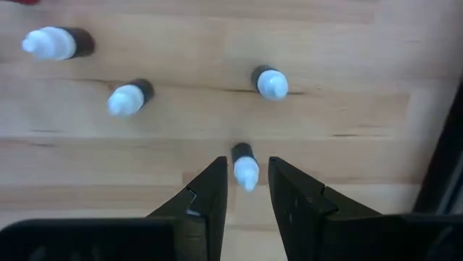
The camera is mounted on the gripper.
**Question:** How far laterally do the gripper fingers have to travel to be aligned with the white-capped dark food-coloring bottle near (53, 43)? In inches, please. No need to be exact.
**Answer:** left by 4in

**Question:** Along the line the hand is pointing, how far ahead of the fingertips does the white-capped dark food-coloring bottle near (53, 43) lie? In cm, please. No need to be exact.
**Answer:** around 4cm

